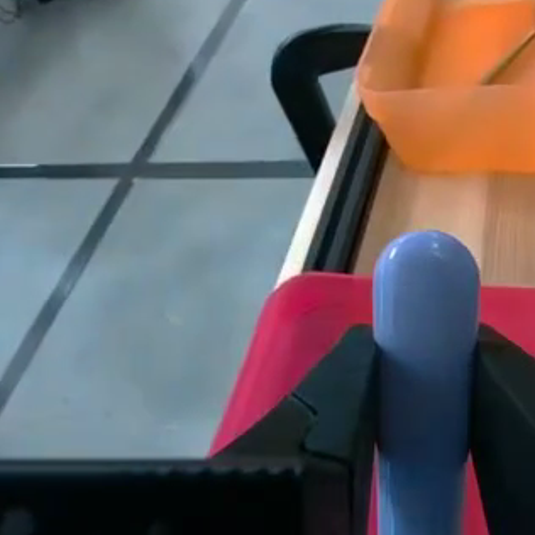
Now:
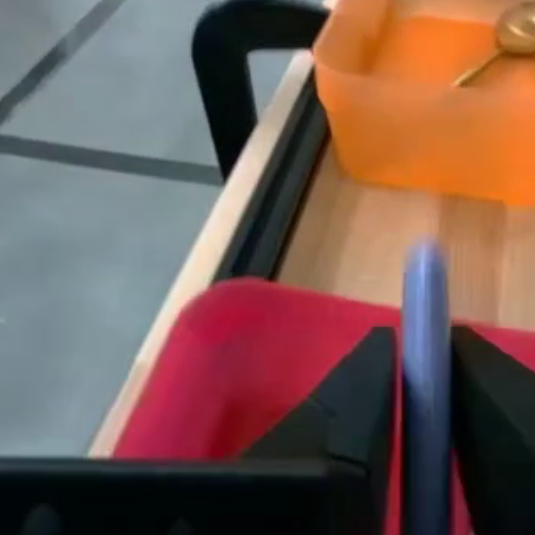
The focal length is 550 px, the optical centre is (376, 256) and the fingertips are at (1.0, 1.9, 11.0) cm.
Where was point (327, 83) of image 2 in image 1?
[371, 101]
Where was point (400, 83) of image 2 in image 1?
[433, 88]
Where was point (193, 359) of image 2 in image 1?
[278, 344]
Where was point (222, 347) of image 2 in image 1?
[301, 332]
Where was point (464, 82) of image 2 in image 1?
[502, 66]
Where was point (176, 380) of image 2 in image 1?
[265, 362]
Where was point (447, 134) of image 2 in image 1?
[479, 123]
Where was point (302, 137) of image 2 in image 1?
[365, 143]
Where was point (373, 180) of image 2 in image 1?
[427, 170]
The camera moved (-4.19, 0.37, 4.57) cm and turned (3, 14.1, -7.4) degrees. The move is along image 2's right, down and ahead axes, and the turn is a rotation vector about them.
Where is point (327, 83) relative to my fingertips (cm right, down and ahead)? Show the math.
In image 1: (371, 101)
Lens distortion: small
Corrected for the turn = (371, 101) rotated by (-3, -14.1, 7.4) degrees = (253, 120)
Disparity in x = 253 - 327 = -74 px
Pixels from centre = 253 - 376 = -123 px
Depth = (focal length * move right - pixels from centre * move ahead) / disparity = (550 * (-4.19) - (-123) * 4.57) / (-74) = (-2304.5 - (-562.11)) / (-74) = -1742.39 / (-74) = 23.5 cm
Right of the camera = (x - centre x) * depth / focal length = (327 - 376) * 23.5 / 550 = -2.1 cm
Down from the camera = (y - centre y) * depth / focal length = (83 - 256) * 23.5 / 550 = -7.4 cm
Offset = (right, down, depth) - fingertips = (-2.1, -7.4, 23.5) - (1.0, 1.9, 11.0) = (-3.1, -9.3, 12.5) cm
Between the fingers? no
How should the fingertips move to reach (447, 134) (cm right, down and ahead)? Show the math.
In image 1: (479, 123)
Lens distortion: small
Corrected for the turn = (479, 123) rotated by (-3, -14.1, 7.4) degrees = (356, 161)
Disparity in x = 356 - 447 = -91 px
Pixels from centre = 356 - 376 = -20 px
Depth = (focal length * move right - pixels from centre * move ahead) / disparity = (550 * (-4.19) - (-20) * 4.57) / (-91) = (-2304.5 - (-91.4)) / (-91) = -2213.1 / (-91) = 24.3 cm
Right of the camera = (x - centre x) * depth / focal length = (447 - 376) * 24.3 / 550 = 3.1 cm
Down from the camera = (y - centre y) * depth / focal length = (134 - 256) * 24.3 / 550 = -5.4 cm
Offset = (right, down, depth) - fingertips = (3.1, -5.4, 24.3) - (1.0, 1.9, 11.0) = (2.1, -7.3, 13.3) cm
Between the fingers? no
